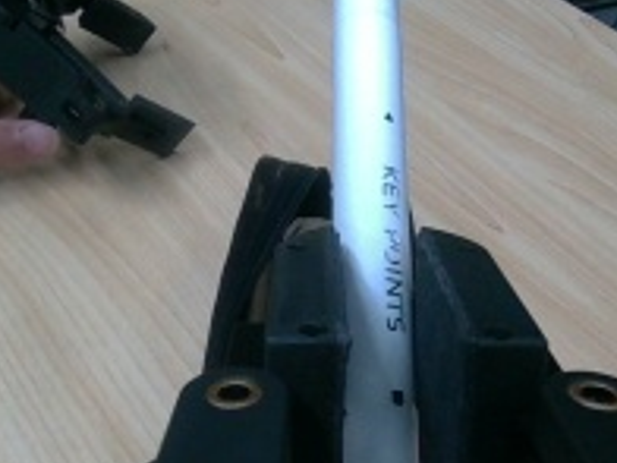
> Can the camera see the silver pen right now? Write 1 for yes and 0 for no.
1
